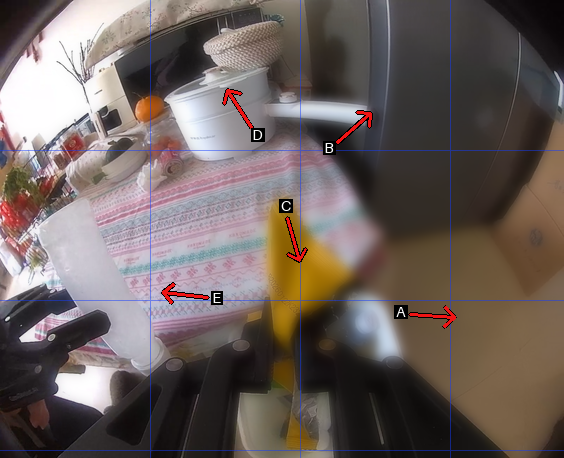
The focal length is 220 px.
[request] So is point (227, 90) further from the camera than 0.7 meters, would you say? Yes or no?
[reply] No
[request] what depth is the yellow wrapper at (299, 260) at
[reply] Around 0.094 meters.
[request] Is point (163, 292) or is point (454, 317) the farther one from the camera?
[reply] It would be point (454, 317).
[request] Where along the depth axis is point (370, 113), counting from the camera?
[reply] Somewhere near 0.305 meters.
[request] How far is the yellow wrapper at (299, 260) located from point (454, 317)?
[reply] Best guess: 0.642 meters.
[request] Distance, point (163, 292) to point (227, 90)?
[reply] Around 0.350 meters, point to point.
